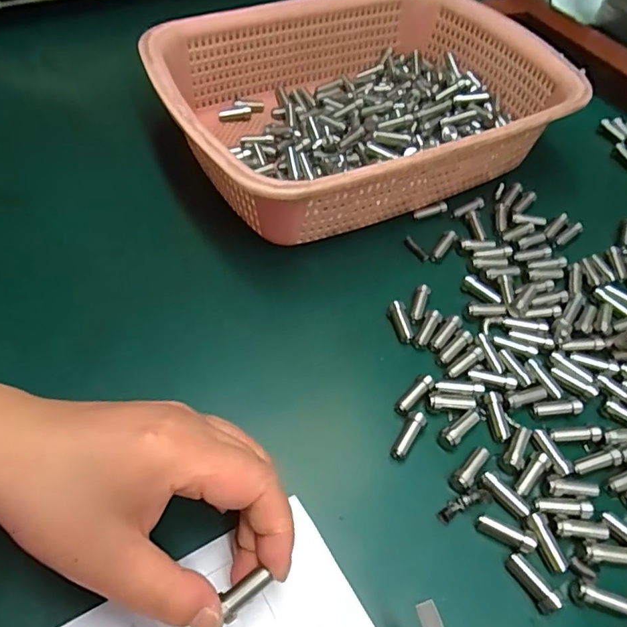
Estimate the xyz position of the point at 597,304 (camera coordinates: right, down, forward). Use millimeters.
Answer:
(188, -6, 352)

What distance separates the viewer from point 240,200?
34.7 centimetres

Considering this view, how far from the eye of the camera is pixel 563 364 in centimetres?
31.4

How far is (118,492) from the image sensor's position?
181 millimetres

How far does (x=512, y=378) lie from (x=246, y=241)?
0.201 metres

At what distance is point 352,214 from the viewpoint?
1.164 ft

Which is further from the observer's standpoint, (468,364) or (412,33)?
(412,33)

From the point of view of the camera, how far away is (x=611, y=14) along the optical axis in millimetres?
619

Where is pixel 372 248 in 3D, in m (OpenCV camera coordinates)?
(0.042, -0.046, 0.373)

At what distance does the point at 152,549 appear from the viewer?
0.190 m

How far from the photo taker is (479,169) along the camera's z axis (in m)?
0.389

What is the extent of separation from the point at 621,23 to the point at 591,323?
0.467 meters

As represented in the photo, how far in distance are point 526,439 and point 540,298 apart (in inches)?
4.26

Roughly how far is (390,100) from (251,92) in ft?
0.405

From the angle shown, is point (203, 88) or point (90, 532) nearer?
point (90, 532)

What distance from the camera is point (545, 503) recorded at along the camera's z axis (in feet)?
0.858

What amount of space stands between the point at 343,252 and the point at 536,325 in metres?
0.134

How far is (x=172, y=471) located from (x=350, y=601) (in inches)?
4.24

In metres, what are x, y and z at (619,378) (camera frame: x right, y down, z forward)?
(0.182, 0.039, 0.314)

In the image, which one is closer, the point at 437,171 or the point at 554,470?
the point at 554,470

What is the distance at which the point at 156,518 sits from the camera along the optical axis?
0.629ft

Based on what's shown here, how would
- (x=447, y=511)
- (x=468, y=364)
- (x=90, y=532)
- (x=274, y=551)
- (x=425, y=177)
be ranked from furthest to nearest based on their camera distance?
(x=425, y=177) > (x=468, y=364) > (x=447, y=511) > (x=274, y=551) > (x=90, y=532)

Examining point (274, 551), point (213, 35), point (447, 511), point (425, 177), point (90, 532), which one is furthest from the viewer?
point (213, 35)
